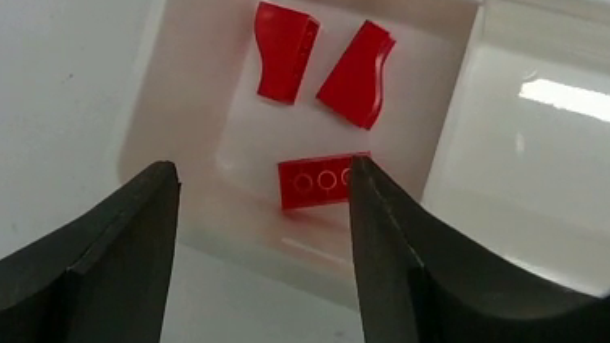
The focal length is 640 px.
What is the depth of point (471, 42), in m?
0.184
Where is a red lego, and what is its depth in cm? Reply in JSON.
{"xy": [351, 89], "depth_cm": 21.7}
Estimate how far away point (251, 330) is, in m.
0.237
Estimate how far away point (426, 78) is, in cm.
22.2
